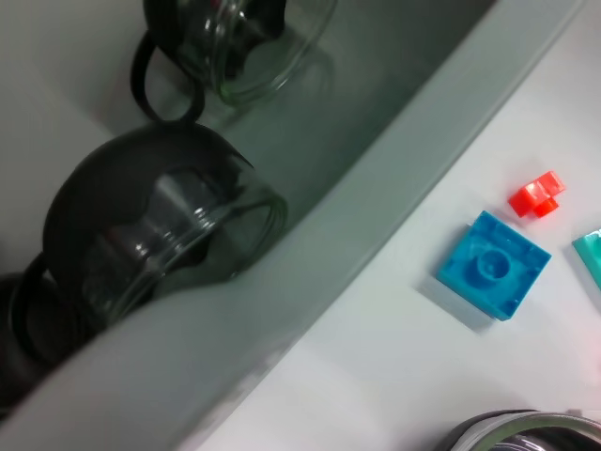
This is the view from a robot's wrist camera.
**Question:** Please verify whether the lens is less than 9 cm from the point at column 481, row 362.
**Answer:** no

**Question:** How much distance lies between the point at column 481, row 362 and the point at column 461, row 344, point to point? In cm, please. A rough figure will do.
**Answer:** about 1 cm

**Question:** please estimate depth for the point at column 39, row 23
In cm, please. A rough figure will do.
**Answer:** about 28 cm

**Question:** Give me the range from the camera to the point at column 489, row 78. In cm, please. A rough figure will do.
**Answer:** about 8 cm

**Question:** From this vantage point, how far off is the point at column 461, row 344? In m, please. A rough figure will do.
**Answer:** about 0.23 m

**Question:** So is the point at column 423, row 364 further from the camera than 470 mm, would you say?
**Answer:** no

